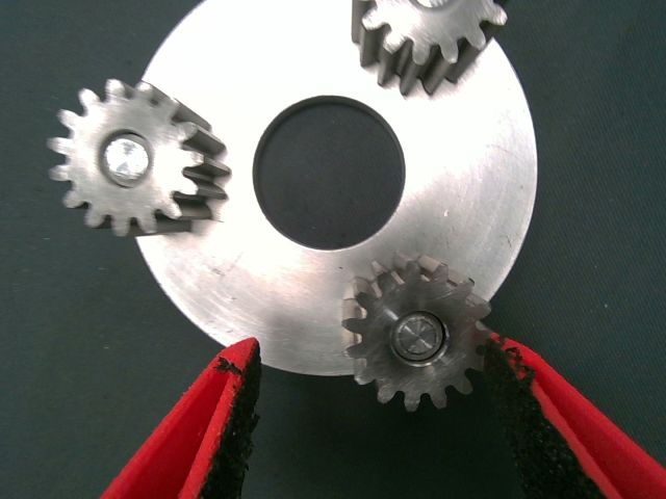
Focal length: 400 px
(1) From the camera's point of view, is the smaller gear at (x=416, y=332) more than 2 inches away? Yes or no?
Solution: yes
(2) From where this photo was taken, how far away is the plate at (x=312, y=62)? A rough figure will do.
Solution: Its depth is about 5 inches.
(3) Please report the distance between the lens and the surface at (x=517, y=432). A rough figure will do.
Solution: Estimated at 3 inches.
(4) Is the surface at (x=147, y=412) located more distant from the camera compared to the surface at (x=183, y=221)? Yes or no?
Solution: yes
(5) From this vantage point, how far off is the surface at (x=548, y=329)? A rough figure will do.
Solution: It's 6 inches away.
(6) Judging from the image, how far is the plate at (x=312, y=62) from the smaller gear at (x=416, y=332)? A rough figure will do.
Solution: approx 3 inches
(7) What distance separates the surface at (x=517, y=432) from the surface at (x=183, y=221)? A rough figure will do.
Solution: Roughly 4 inches.
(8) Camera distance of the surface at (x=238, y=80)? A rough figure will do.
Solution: Roughly 5 inches.
